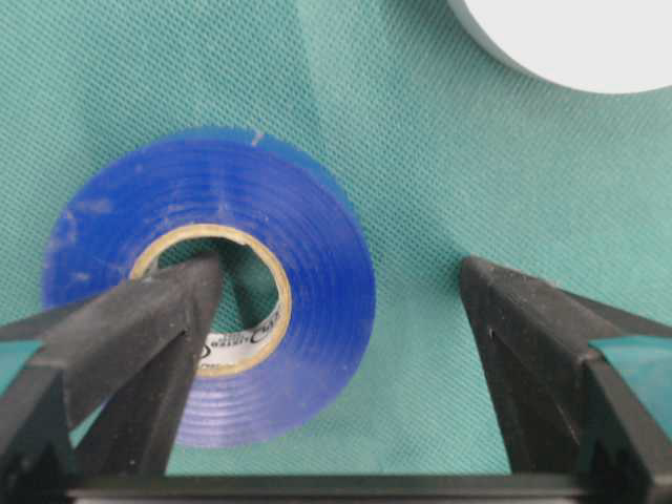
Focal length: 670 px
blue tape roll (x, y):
(303, 316)
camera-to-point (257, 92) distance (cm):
15
